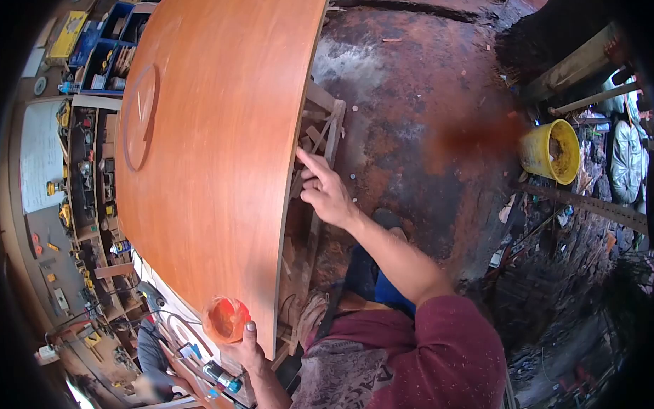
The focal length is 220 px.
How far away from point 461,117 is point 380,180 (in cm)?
60.1

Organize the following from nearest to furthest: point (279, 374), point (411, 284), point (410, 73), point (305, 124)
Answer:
1. point (411, 284)
2. point (410, 73)
3. point (305, 124)
4. point (279, 374)

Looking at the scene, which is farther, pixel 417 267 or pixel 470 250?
pixel 470 250

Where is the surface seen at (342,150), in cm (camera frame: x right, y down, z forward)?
(9.2, -31.2, 123.9)

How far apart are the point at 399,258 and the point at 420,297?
0.322 ft

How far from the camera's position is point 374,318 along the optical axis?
426mm

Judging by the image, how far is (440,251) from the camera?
1.201 meters

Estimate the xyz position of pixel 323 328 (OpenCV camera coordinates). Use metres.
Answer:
(-0.009, 0.274, 0.426)

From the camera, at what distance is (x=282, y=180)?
1.256 feet

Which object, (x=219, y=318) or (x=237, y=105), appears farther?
(x=237, y=105)

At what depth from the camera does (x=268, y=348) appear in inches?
19.44

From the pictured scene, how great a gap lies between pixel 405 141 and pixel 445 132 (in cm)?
23.8

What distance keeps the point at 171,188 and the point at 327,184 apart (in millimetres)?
494

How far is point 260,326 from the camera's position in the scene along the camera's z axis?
484 millimetres

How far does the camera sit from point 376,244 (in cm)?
38.1

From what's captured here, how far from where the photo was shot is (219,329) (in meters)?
0.313

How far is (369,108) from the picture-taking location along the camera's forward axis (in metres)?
1.134

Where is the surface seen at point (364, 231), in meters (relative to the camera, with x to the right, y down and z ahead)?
(0.065, 0.047, 0.377)

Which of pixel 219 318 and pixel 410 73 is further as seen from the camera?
pixel 410 73

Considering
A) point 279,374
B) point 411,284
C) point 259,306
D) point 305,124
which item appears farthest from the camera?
point 279,374

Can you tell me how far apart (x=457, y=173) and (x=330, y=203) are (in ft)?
3.273

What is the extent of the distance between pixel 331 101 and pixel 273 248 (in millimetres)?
766

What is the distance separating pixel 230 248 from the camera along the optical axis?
0.468 metres
